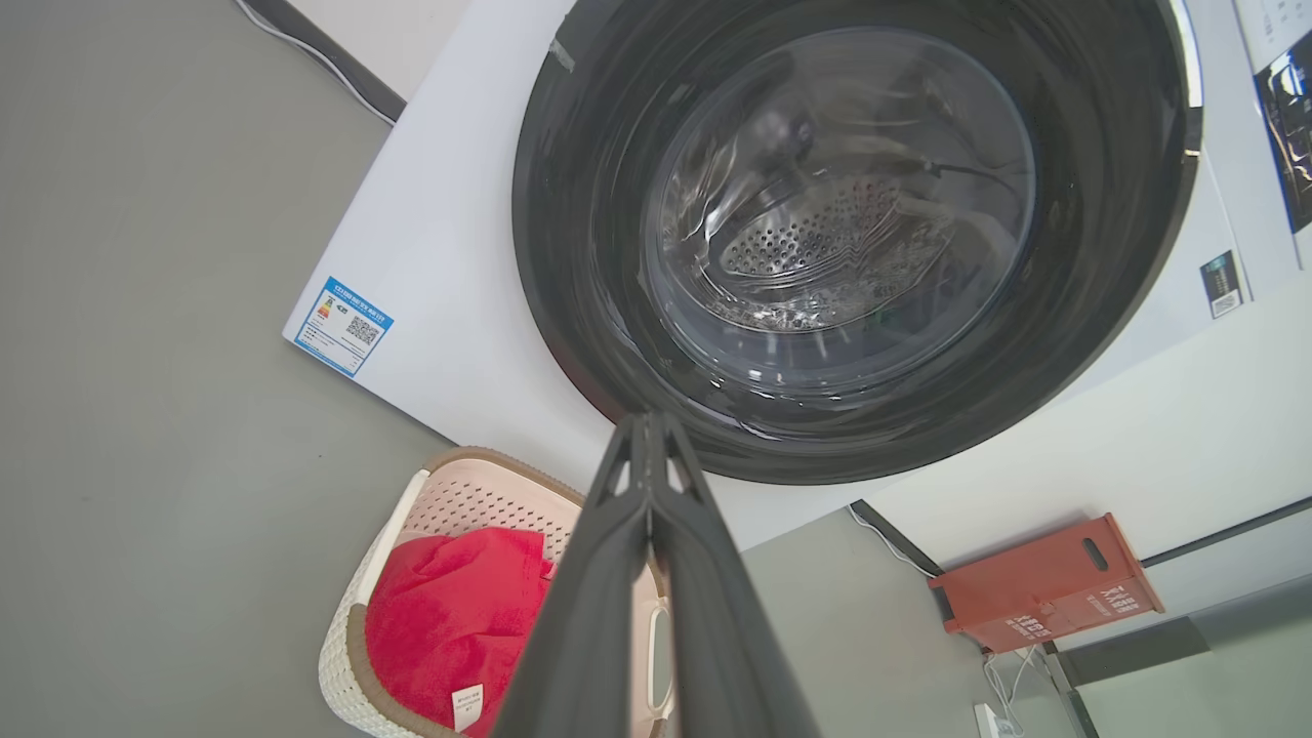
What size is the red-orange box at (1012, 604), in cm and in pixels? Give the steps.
Physical span ~ 44.1 cm
Edge pixels: (945, 628), (1138, 562)
Span in the image = sqrt((1138 - 945)**2 + (628 - 562)**2) = 204 px
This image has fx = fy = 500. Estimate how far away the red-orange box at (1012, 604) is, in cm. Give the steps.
Depth = focal length * physical span / span in the image = 500 * 44.1 / 204 = 108.1 cm
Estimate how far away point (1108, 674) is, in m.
1.539
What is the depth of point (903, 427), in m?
0.436
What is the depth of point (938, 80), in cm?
31.5
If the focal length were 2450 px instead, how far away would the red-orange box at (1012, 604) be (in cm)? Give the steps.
Depth = focal length * physical span / span in the image = 2450 * 44.1 / 204 = 529.6 cm
